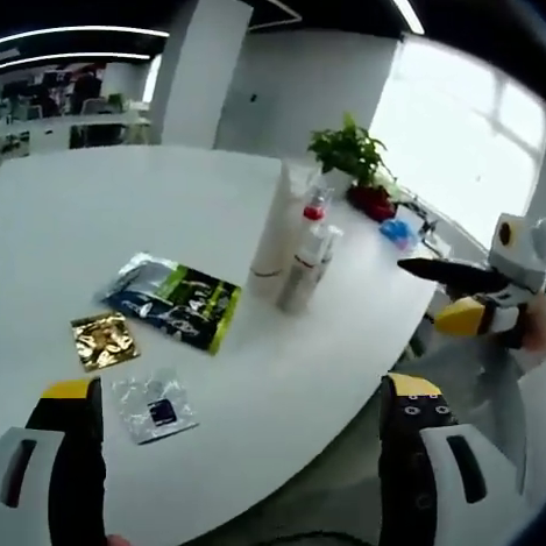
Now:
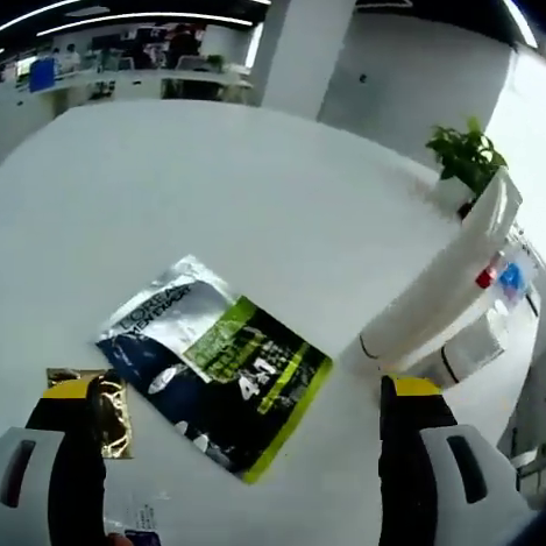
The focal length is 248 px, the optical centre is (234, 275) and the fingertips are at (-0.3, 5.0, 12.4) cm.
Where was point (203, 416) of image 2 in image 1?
[174, 322]
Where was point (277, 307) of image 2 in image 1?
[200, 268]
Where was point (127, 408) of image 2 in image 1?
[129, 327]
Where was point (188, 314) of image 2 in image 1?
[150, 279]
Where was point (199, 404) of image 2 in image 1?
[170, 317]
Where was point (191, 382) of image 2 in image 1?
[163, 307]
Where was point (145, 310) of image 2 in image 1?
[125, 279]
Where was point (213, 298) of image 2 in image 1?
[162, 269]
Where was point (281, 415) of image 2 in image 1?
[217, 315]
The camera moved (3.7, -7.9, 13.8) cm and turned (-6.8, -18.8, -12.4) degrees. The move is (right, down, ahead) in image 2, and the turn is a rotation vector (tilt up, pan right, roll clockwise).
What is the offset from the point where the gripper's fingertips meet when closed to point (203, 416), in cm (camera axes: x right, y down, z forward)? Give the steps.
In image 1: (174, 322)
Lens distortion: too large to triangulate
Estimated depth ≈ 14.2 cm
Right of the camera ≈ -2.1 cm
Down from the camera ≈ 9.2 cm
Offset = (right, down, depth) - fingertips = (-2.1, 9.2, 14.2) - (-0.3, 5.0, 12.4) = (-1.8, 4.2, 1.8) cm
Between the fingers? no
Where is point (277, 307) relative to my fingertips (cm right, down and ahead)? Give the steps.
In image 1: (200, 268)
Lens distortion: small
With the camera's turn undone = (200, 268) rotated by (6.8, 18.8, 12.4) degrees = (287, 240)
Parallax in y = 240 - 307 = -67 px
Pixels from centre = 240 - 275 = -35 px
Depth = (focal length · move down - pixels from centre · move ahead) / parallax = (248 · (-7.9) - (-35) · 13.8) / (-67) = (-1959.2 - (-483)) / (-67) = -1476.2 / (-67) = 22.0 cm
Right of the camera ≈ 3.9 cm
Down from the camera ≈ 3.0 cm
Offset = (right, down, depth) - fingertips = (3.9, 3.0, 22.0) - (-0.3, 5.0, 12.4) = (4.2, -2.0, 9.6) cm
Between the fingers? no
